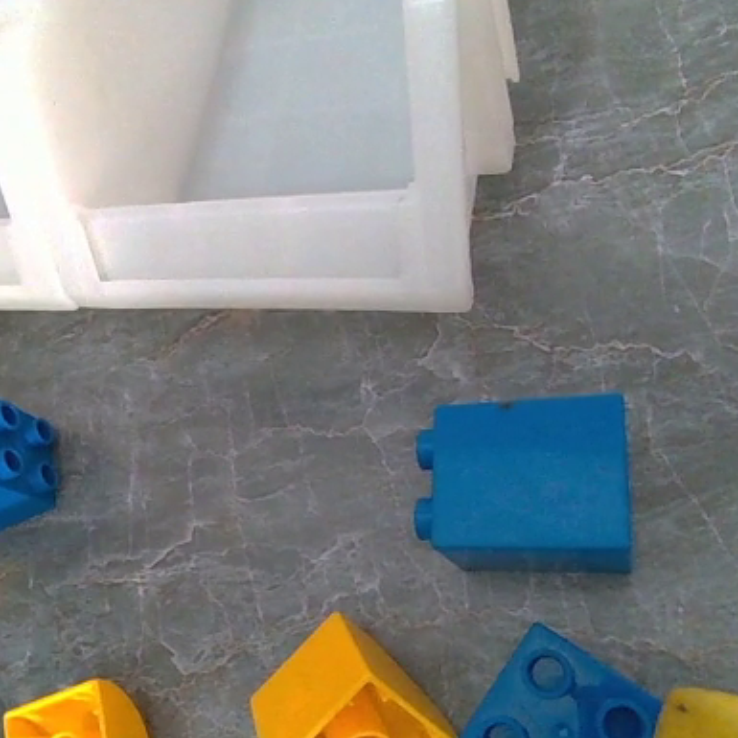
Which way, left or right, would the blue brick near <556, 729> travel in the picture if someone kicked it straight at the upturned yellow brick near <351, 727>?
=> Left.
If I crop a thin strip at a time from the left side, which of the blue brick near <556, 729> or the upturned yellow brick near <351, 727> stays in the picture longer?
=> The blue brick.
